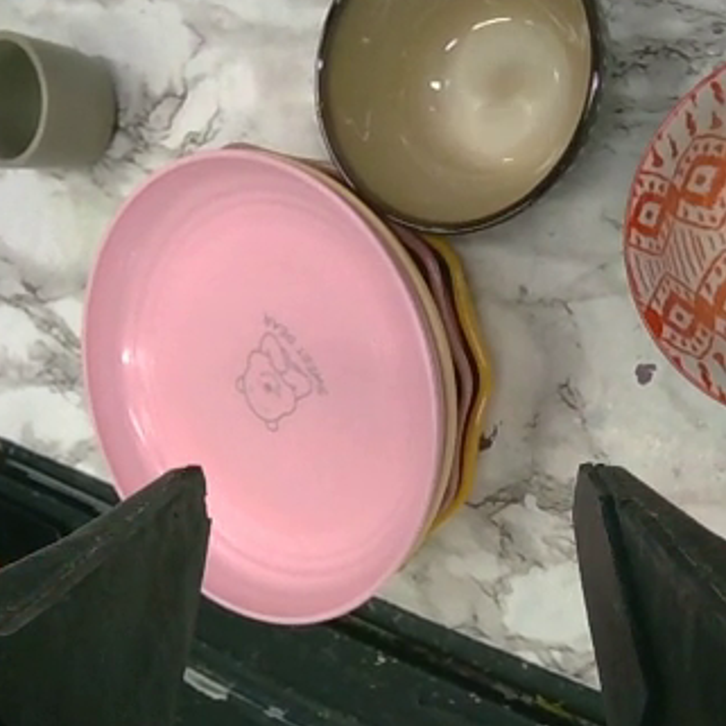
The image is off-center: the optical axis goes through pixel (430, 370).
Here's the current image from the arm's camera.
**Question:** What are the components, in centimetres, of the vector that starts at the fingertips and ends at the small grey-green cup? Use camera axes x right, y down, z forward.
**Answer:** (-21.7, -15.3, 32.0)

